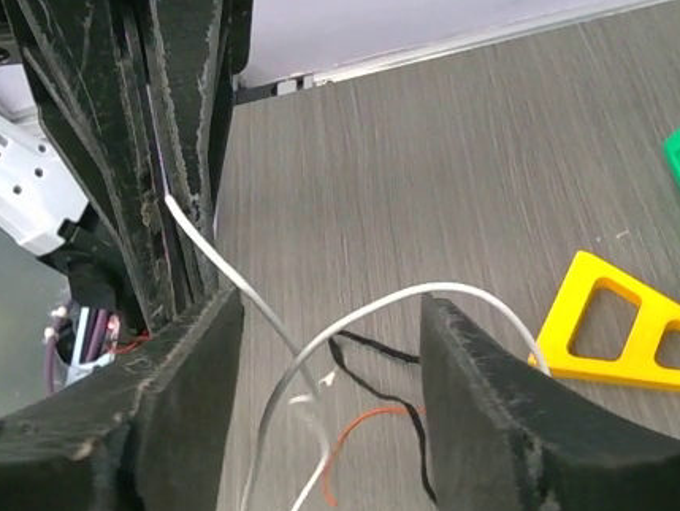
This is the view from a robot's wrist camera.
distance camera to pixel x=122, y=289: 489 mm
spatial distance pixel x=607, y=202 to pixel x=530, y=478: 509 mm
pixel x=679, y=286 ↔ pixel x=86, y=127 distance: 452 mm
pixel x=679, y=286 depth from viewpoint: 483 mm
pixel x=122, y=289 / pixel x=469, y=391 distance: 430 mm
pixel x=530, y=478 distance to camera: 67 mm
